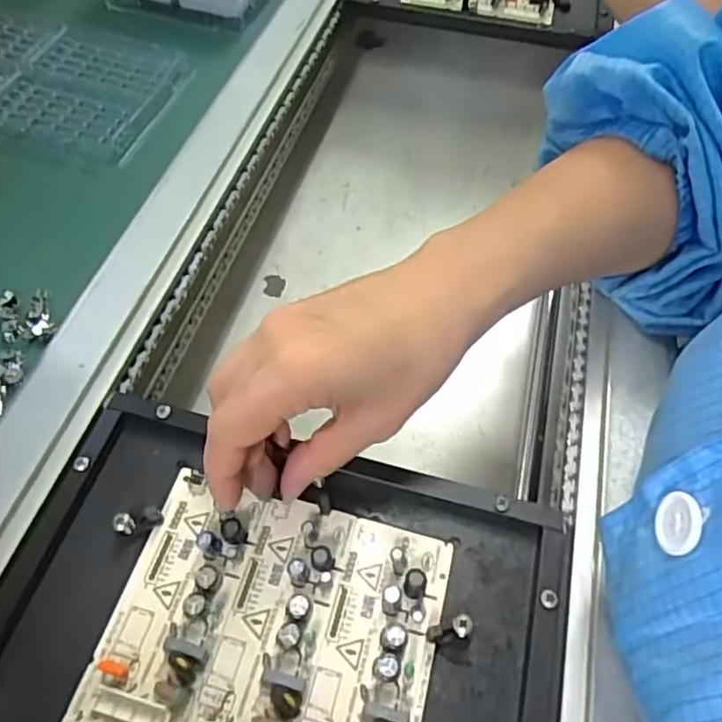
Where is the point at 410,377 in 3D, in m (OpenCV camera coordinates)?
(0.020, 0.006, 0.257)

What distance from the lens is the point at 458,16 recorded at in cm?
51.6

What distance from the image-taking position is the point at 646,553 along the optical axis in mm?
225

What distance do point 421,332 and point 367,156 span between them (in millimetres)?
383

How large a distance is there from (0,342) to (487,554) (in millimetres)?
277

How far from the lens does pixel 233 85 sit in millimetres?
461

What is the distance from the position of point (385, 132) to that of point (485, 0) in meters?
0.149

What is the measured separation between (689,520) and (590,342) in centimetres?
16.6

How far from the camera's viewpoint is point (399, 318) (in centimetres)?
25.6

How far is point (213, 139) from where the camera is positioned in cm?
44.2

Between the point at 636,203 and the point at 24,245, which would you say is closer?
the point at 636,203

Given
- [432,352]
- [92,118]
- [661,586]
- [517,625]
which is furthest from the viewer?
[92,118]

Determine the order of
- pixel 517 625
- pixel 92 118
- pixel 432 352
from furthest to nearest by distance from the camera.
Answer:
pixel 92 118
pixel 517 625
pixel 432 352

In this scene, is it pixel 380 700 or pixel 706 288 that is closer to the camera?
pixel 380 700

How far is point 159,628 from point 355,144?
0.461 metres

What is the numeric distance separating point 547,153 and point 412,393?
196 millimetres

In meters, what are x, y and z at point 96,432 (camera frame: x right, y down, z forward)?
(-0.130, 0.034, 0.318)

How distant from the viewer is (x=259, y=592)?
11.52 inches

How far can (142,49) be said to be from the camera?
470mm

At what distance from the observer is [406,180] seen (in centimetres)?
58.0

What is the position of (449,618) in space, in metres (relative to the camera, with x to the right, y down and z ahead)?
(0.039, 0.111, 0.289)

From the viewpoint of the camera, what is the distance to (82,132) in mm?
425
